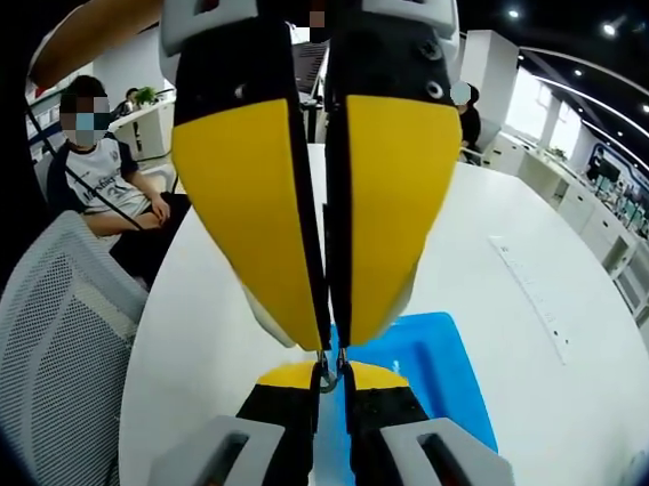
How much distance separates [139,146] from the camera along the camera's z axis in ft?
8.102

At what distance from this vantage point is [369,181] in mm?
37

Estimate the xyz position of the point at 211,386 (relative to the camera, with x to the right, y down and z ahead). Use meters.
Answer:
(-0.109, 0.134, 0.183)

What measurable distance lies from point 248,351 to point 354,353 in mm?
107

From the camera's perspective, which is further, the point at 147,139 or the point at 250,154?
the point at 147,139

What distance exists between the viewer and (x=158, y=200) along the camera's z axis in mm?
733

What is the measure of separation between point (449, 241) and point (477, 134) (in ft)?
6.498

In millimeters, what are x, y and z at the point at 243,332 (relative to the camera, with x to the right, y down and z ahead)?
(-86, 94, 233)

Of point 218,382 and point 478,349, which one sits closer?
point 218,382

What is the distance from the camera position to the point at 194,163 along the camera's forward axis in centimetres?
3.5

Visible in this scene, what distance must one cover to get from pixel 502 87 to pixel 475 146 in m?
2.546

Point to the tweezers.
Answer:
[328,366]

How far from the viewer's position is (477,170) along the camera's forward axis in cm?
73.2

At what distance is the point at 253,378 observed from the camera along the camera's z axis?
0.644 feet

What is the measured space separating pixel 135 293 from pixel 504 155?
11.750 feet

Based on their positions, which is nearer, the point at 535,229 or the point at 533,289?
the point at 533,289

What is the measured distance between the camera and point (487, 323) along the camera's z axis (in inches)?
10.07

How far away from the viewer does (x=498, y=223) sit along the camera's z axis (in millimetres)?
457
